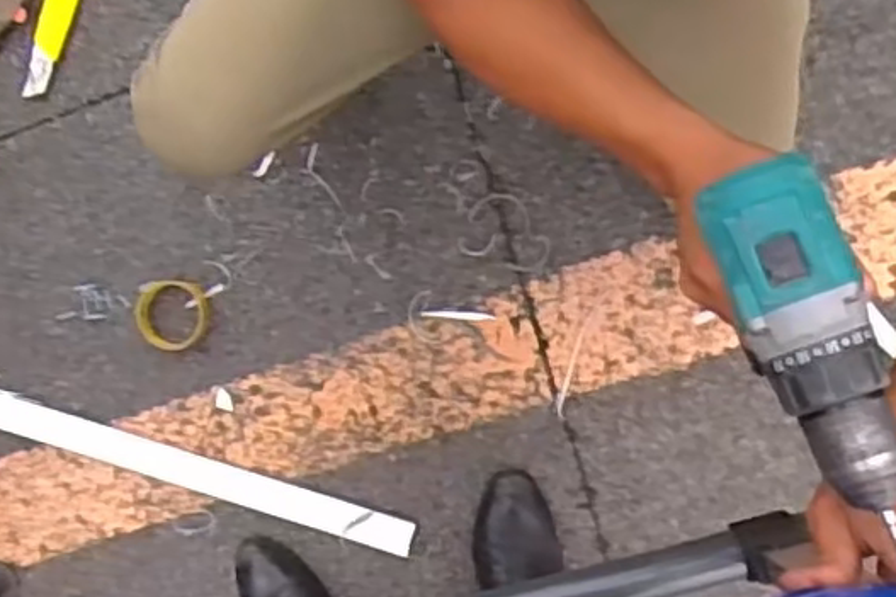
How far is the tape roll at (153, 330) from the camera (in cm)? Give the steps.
Edges: (133, 314), (211, 314)
Physical span ~ 9.6 cm
Span in the image = 211 - 133 = 78 px
Focal length ~ 1000 px
Depth = focal length * physical span / span in the image = 1000 * 9.6 / 78 = 123.1 cm
